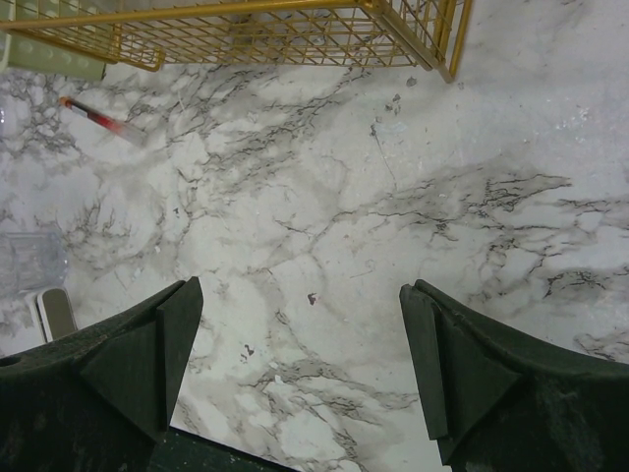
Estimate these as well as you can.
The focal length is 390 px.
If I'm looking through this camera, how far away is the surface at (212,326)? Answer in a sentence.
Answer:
The surface at (212,326) lies at roughly 33.4 centimeters from the camera.
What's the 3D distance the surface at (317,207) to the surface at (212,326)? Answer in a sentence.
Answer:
The direct distance between the surface at (317,207) and the surface at (212,326) works out to 14.9 centimeters.
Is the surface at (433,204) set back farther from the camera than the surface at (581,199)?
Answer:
yes
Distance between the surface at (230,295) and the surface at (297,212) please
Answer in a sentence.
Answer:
The distance of the surface at (230,295) from the surface at (297,212) is about 9.7 centimeters.
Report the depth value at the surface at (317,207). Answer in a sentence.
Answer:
Looking through the camera, the surface at (317,207) is about 26.8 centimeters away.
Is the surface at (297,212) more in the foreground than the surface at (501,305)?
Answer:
no
